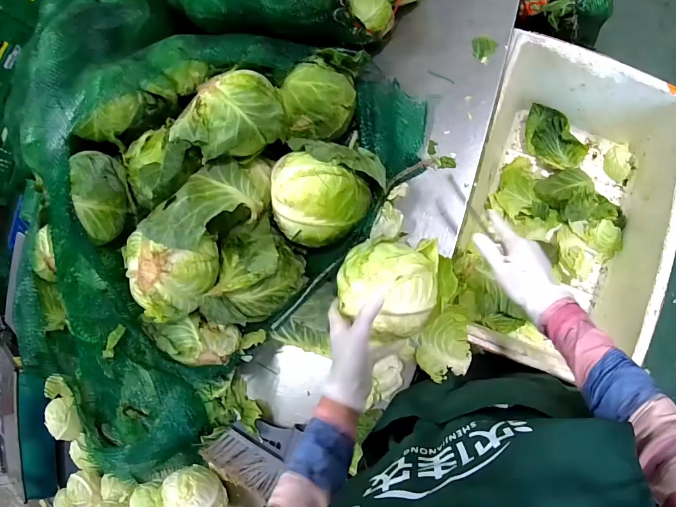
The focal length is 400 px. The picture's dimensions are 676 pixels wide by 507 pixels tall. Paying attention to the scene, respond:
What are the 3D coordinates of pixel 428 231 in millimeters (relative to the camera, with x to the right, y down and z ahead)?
(139, -34, 600)

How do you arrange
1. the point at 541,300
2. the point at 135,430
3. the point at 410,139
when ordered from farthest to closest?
the point at 135,430, the point at 410,139, the point at 541,300

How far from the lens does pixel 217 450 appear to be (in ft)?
2.117

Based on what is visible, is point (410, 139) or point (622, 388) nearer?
point (622, 388)

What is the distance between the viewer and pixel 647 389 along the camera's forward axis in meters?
0.275

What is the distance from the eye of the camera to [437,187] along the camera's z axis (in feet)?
1.998

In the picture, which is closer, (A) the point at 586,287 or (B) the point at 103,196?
(B) the point at 103,196

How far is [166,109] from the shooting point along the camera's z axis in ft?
1.871

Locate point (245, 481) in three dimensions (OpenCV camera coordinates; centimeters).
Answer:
(-18.0, 40.4, 61.0)

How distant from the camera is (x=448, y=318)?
0.595 meters

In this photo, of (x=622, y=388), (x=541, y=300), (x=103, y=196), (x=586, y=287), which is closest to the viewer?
(x=622, y=388)

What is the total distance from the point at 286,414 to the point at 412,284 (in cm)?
35.1

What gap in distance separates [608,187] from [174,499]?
4.102 ft

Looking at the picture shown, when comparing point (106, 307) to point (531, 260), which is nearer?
point (531, 260)

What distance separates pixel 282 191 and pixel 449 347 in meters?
0.349

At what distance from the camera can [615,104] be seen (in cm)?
74.3

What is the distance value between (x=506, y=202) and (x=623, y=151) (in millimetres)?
380

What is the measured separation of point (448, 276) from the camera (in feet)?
1.761

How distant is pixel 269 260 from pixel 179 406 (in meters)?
0.367

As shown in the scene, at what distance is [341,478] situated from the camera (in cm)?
38.5

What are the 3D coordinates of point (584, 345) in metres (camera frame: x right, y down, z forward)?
(0.255, 0.095, 0.344)

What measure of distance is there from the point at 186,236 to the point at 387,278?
266mm

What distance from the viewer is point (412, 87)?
2.179ft
